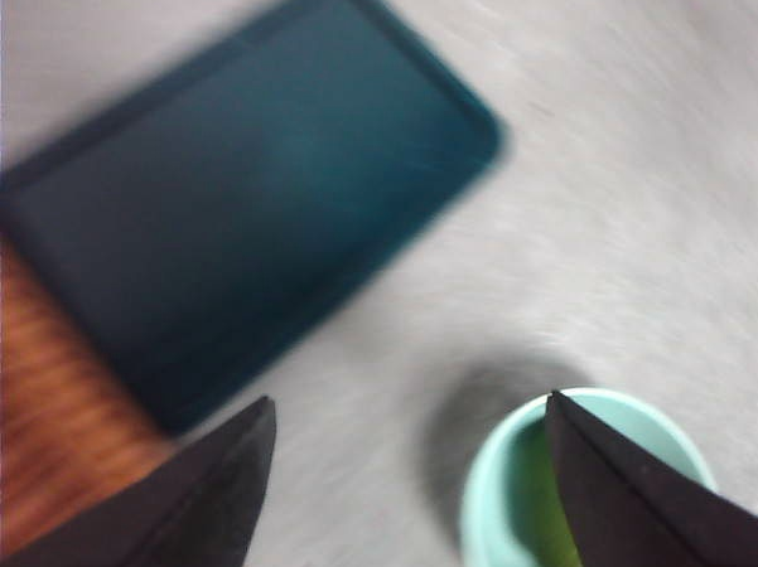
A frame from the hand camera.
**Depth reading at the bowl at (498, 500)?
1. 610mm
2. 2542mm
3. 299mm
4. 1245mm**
3

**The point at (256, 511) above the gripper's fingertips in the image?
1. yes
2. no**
2

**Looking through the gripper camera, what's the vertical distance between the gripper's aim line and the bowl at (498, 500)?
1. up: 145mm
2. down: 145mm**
2

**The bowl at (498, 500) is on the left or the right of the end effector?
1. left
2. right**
2

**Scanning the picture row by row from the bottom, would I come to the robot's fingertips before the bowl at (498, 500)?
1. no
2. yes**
1

